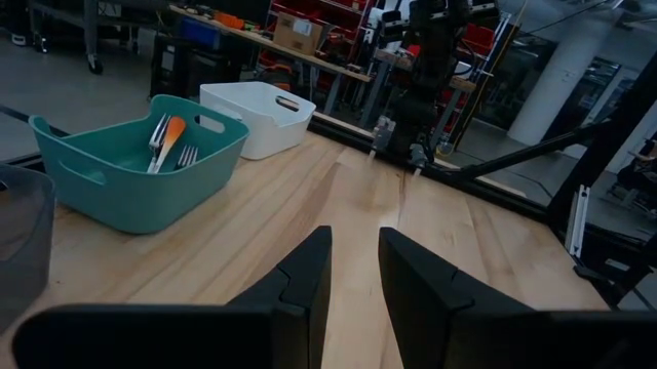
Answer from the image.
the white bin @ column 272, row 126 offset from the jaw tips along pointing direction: 43 centimetres.
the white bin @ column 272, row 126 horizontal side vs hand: Left.
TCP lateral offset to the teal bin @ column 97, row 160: Left 20 centimetres.
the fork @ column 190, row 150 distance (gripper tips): 42 centimetres.
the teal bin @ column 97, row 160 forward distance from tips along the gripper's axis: 17 centimetres.
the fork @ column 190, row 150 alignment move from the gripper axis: Left 21 centimetres; down 5 centimetres.
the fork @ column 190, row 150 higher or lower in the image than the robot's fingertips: Higher.
